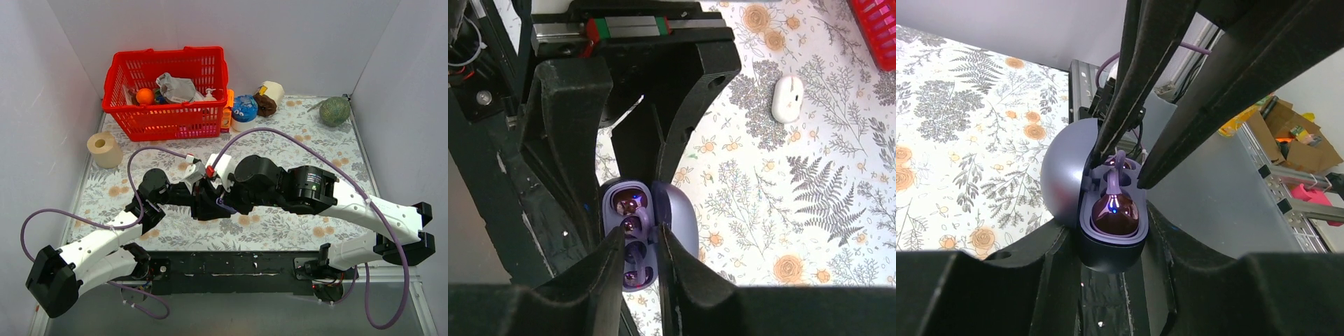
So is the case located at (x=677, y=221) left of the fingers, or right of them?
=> Right.
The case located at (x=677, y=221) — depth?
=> Roughly 145 mm.
